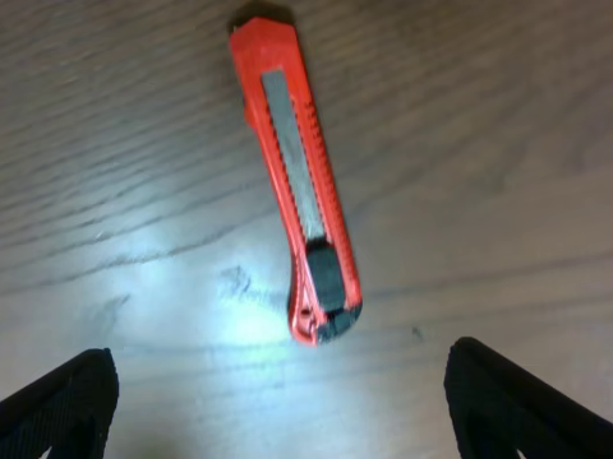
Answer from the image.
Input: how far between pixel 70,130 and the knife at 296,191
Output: 9.3 cm
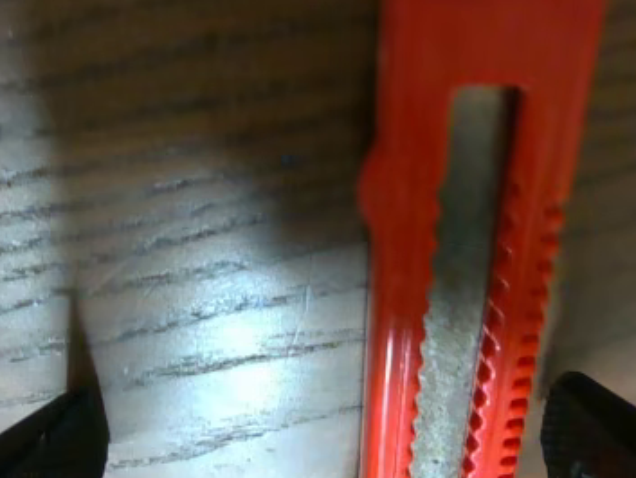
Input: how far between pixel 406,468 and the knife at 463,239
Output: 4.2 cm
